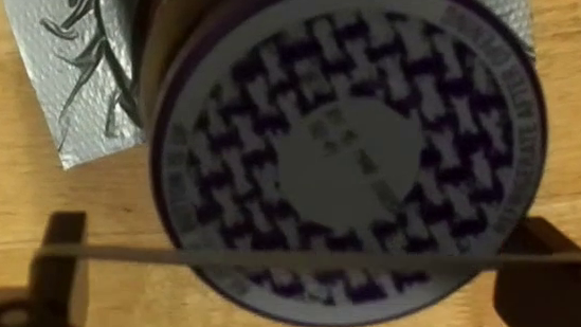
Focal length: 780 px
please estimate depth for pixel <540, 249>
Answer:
156mm
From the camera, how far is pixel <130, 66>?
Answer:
252mm
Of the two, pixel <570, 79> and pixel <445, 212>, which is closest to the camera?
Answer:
pixel <445, 212>
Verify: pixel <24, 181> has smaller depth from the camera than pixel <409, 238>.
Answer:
no
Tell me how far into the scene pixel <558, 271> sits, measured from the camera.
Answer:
147mm
